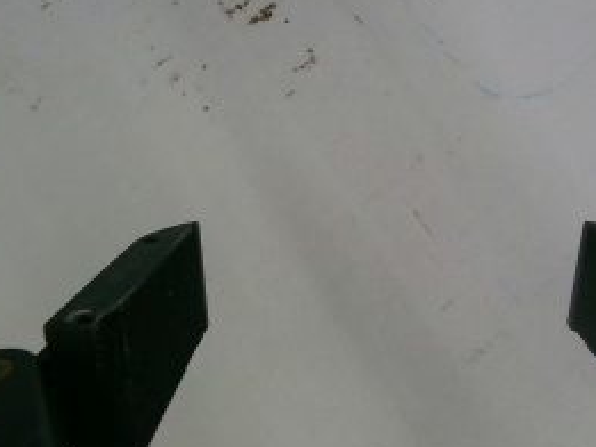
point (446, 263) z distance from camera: 22.8cm
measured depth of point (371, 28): 24.4cm
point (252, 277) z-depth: 23.3cm
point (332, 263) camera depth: 23.1cm
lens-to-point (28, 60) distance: 25.3cm
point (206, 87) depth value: 24.5cm
